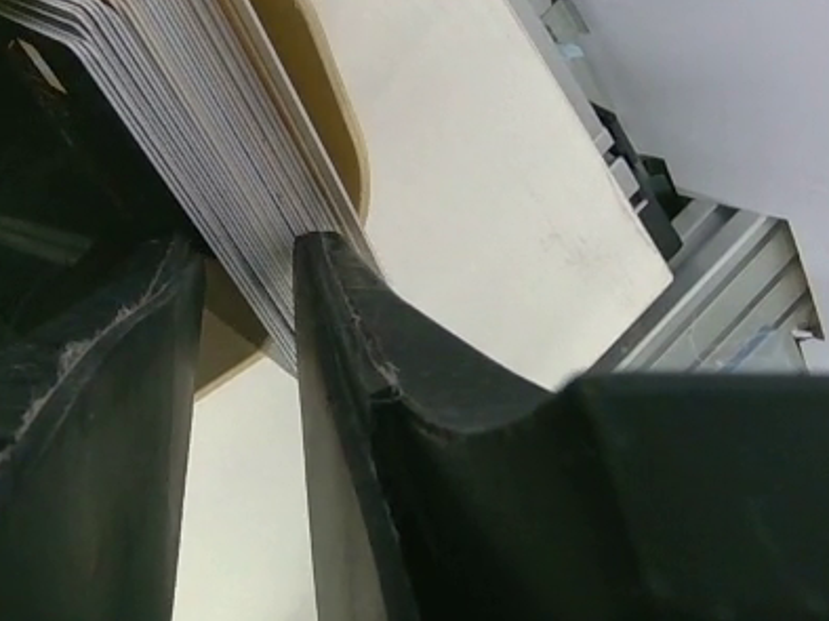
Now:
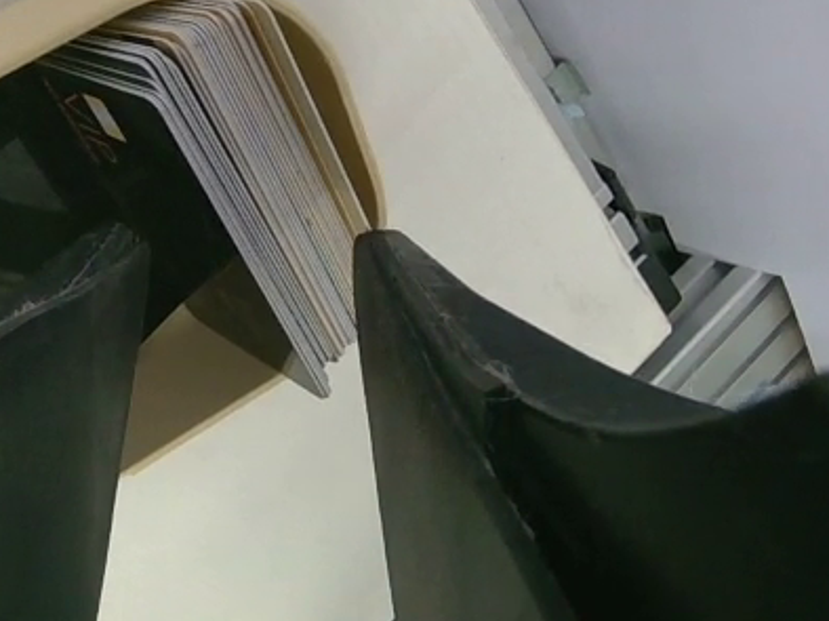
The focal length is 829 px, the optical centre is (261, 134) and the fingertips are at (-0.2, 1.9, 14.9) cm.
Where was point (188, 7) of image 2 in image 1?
out of view
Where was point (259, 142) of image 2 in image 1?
[215, 102]
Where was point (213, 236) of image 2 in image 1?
[169, 209]
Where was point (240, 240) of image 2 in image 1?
[197, 215]
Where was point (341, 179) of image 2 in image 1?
[312, 140]
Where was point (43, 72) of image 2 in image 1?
out of view
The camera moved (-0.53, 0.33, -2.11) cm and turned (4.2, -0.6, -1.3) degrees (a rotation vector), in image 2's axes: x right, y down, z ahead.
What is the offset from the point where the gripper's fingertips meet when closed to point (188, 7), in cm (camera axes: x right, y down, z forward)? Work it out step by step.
In image 1: out of view, so can't triangulate
Depth ≈ 15.7 cm
Right of the camera = (x − centre x) × depth ÷ focal length = (188 − 261) × 15.7 ÷ 829 = -1.4 cm
Down from the camera = (y − centre y) × depth ÷ focal length = (7 − 134) × 15.7 ÷ 829 = -2.4 cm
Offset = (right, down, depth) − fingertips = (-1.4, -2.4, 15.7) − (-0.2, 1.9, 14.9) = (-1.2, -4.3, 0.8) cm
Between the fingers? no
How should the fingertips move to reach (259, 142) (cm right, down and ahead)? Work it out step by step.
In image 1: (215, 102)
Lens distortion: small
Corrected for the turn = (215, 102) rotated by (-4.2, 0.6, 1.3) degrees = (224, 162)
Parallax in x = 224 − 259 = -35 px
Pixels from centre = 224 − 261 = -37 px
Depth = (focal length × move right − pixels from centre × move ahead) ÷ parallax = (829 × (-0.53) − (-37) × (-2.11)) ÷ (-35) = (-439.37 − 78.07) ÷ (-35) = -517.44 ÷ (-35) = 14.8 cm
Right of the camera = (x − centre x) × depth ÷ focal length = (259 − 261) × 14.8 ÷ 829 = 0.0 cm
Down from the camera = (y − centre y) × depth ÷ focal length = (142 − 134) × 14.8 ÷ 829 = 0.1 cm
Offset = (right, down, depth) − fingertips = (0.0, 0.1, 14.8) − (-0.2, 1.9, 14.9) = (0.2, -1.8, -0.1) cm
Between the fingers? maybe
